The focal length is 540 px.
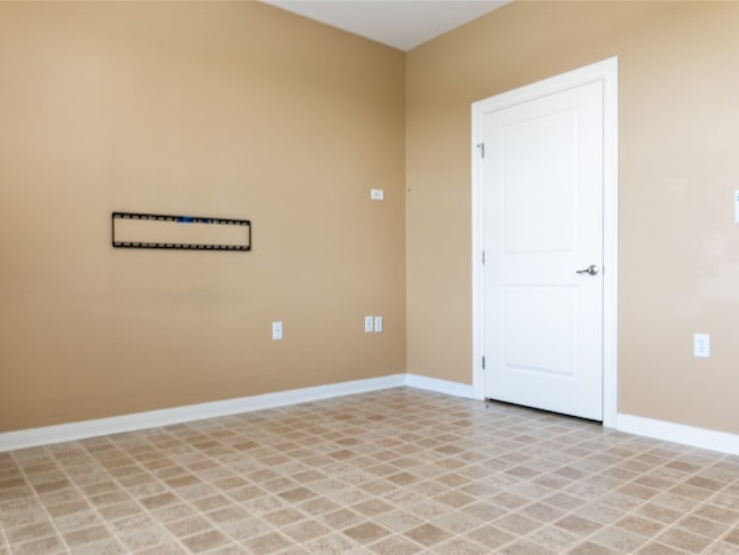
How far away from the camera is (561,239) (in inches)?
135

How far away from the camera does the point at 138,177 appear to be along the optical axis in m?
3.24

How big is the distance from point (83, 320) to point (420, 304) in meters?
2.44

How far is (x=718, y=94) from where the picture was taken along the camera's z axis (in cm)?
270

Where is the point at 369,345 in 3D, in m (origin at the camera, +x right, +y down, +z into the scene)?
(0.00, 0.54, 4.32)

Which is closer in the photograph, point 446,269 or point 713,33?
point 713,33

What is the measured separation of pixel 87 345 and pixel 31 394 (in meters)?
0.36

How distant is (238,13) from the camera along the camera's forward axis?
3.63m

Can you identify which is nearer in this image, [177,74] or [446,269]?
[177,74]

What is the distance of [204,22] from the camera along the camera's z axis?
348 cm

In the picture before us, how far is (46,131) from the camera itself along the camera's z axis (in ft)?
9.66

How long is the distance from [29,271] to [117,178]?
692mm

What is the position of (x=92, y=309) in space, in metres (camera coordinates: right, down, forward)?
(-1.56, 0.18, 3.08)

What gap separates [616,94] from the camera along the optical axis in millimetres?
3125

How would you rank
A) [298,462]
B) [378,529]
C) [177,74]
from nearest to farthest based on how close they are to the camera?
[378,529] → [298,462] → [177,74]

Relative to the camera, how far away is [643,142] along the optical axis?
3001 mm

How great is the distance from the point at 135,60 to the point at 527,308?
2895 millimetres

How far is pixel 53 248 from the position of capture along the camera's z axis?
296 cm

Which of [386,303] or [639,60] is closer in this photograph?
[639,60]

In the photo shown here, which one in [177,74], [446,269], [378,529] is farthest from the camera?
[446,269]

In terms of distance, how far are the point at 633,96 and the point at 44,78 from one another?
3238mm

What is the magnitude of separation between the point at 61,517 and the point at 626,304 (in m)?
2.90

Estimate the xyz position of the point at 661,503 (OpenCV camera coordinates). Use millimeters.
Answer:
(1134, 877, 2095)
